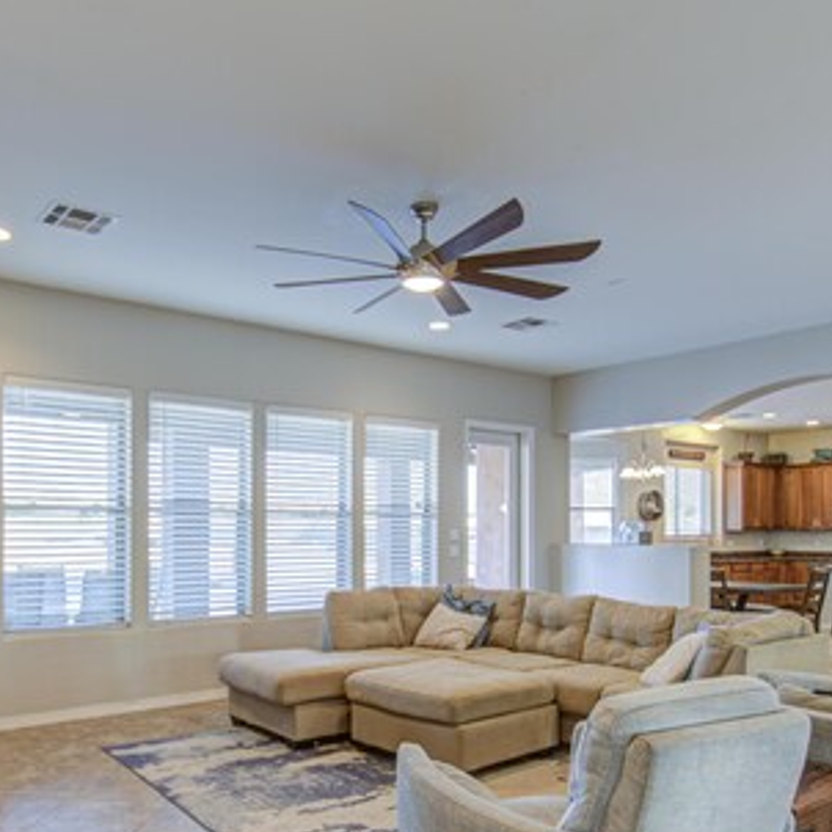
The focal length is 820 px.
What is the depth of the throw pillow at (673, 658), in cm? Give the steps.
Edge pixels: (646, 687), (706, 630)
Real size ≈ 41.7 cm
Size in pixels = sqrt((706 - 646)^2 + (687 - 630)^2) = 83 px
Depth = focal length * real size / size in pixels = 820 * 41.7 / 83 = 412.0 cm
